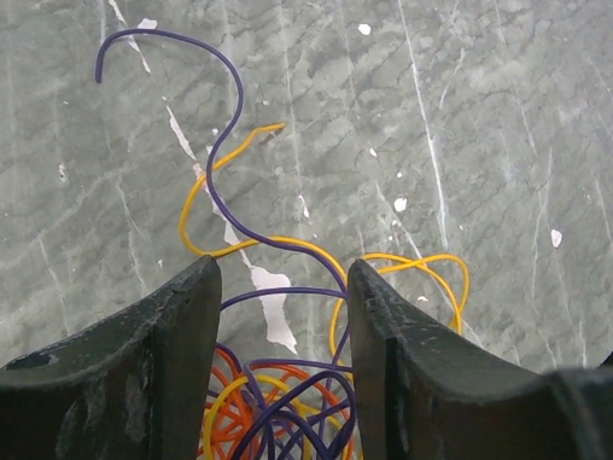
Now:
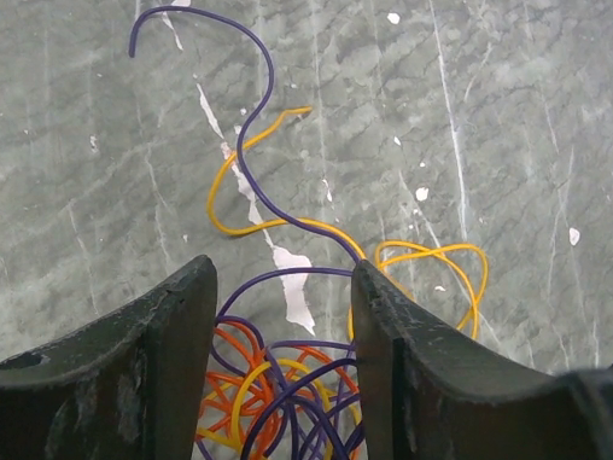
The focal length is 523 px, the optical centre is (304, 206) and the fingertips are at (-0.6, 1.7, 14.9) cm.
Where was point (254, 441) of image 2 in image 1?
out of view
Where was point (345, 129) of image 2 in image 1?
[320, 144]
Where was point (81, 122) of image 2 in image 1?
[49, 151]
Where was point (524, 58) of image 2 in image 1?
[498, 62]
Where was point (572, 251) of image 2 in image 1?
[555, 253]
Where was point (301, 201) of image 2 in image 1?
[277, 219]
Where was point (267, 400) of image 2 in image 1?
[246, 424]
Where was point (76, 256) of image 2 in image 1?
[49, 288]
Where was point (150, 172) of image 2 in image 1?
[121, 198]
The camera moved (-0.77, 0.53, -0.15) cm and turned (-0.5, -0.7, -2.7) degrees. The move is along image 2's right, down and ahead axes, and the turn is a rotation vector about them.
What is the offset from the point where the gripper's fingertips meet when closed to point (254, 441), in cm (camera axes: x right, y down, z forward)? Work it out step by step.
Same point in image 1: out of view, so can't triangulate
Depth by eye ~ 19.2 cm
Right of the camera = (x - centre x) * depth / focal length = (254 - 304) * 19.2 / 523 = -1.8 cm
Down from the camera = (y - centre y) * depth / focal length = (441 - 206) * 19.2 / 523 = 8.6 cm
Offset = (right, down, depth) - fingertips = (-1.8, 8.6, 19.2) - (-0.6, 1.7, 14.9) = (-1.2, 6.9, 4.3) cm
Between the fingers? no
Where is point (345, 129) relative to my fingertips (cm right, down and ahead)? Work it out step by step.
Same point in image 1: (320, 144)
Lens distortion: small
Without the rotation = (320, 144) rotated by (0.5, 0.7, 2.7) degrees = (329, 140)
Disparity in x = 329 - 345 = -16 px
Pixels from centre = 329 - 304 = 25 px
Depth = (focal length * move right - pixels from centre * move ahead) / disparity = (523 * (-0.77) - 25 * (-0.15)) / (-16) = (-402.71 - (-3.75)) / (-16) = -398.96 / (-16) = 24.9 cm
Right of the camera = (x - centre x) * depth / focal length = (345 - 304) * 24.9 / 523 = 2.0 cm
Down from the camera = (y - centre y) * depth / focal length = (129 - 206) * 24.9 / 523 = -3.7 cm
Offset = (right, down, depth) - fingertips = (2.0, -3.7, 24.9) - (-0.6, 1.7, 14.9) = (2.6, -5.4, 10.0) cm
Between the fingers? no
